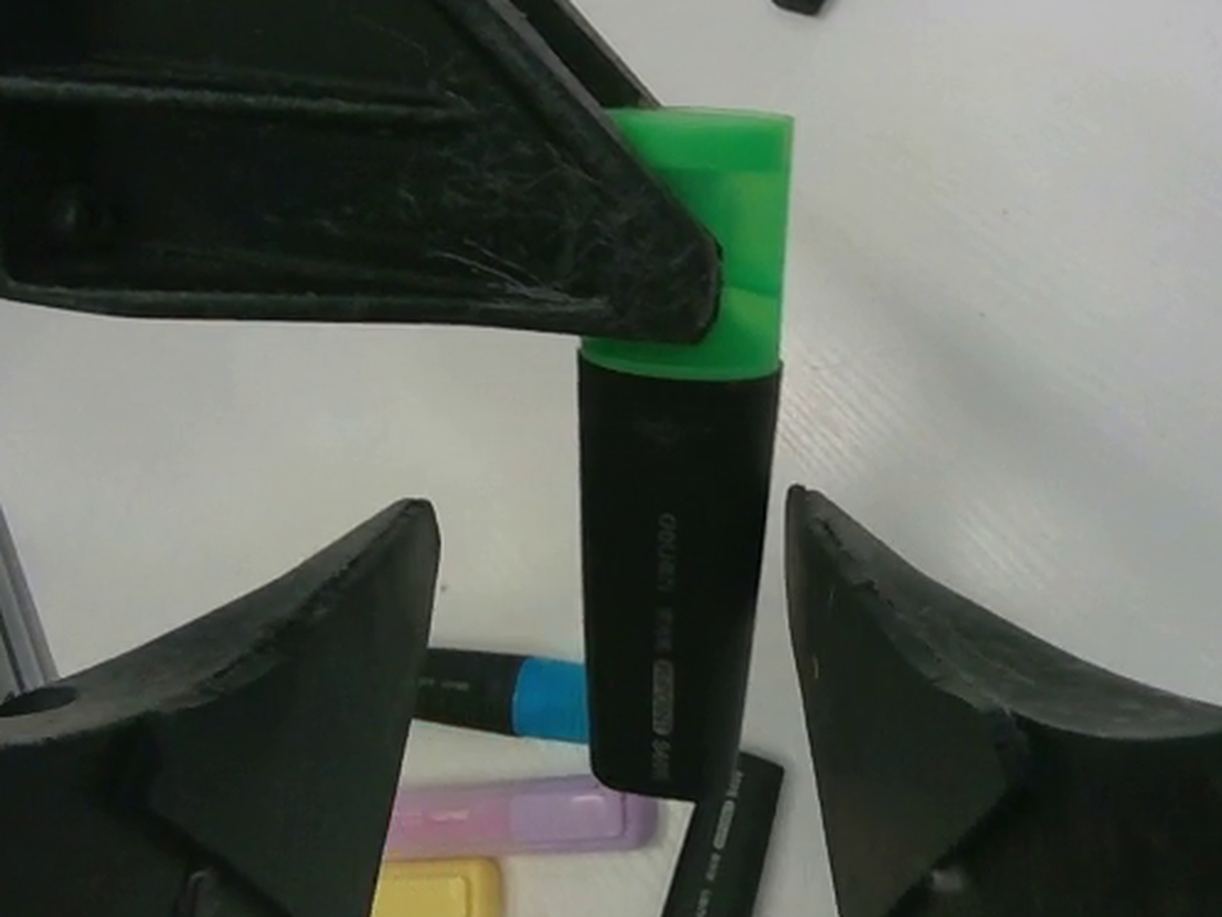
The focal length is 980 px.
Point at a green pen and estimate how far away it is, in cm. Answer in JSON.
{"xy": [673, 417], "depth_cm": 12.2}
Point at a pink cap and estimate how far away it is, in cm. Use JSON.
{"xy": [558, 814], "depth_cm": 31.1}
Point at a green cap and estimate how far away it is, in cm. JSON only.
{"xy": [723, 161], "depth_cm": 11.5}
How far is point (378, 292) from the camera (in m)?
0.115
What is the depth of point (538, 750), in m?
0.337
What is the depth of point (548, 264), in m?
0.114
